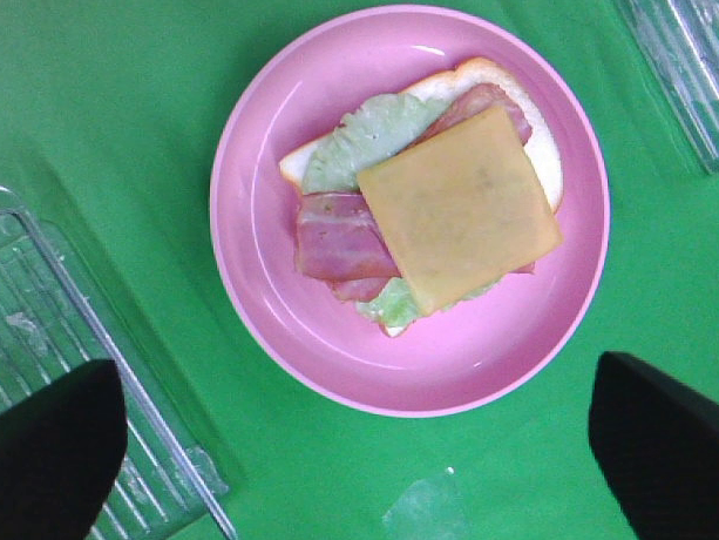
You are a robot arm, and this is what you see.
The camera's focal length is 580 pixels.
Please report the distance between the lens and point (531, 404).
about 0.348 m
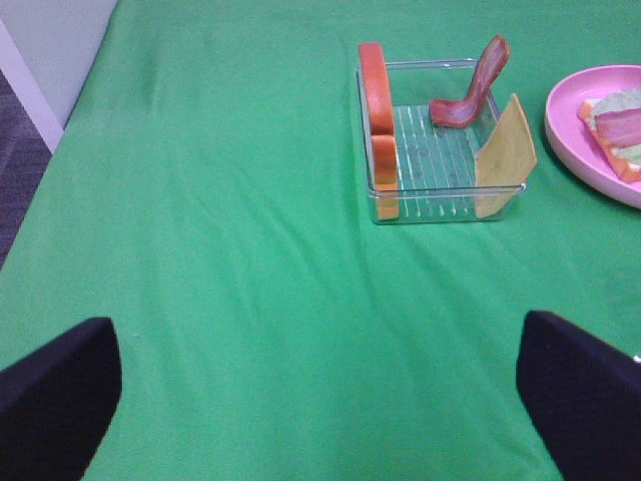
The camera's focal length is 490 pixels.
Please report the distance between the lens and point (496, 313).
about 0.395 m
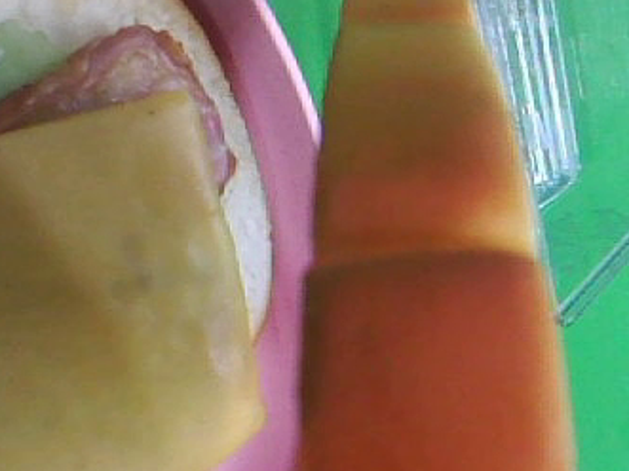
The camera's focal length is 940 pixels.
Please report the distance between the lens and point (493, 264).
about 0.068 m
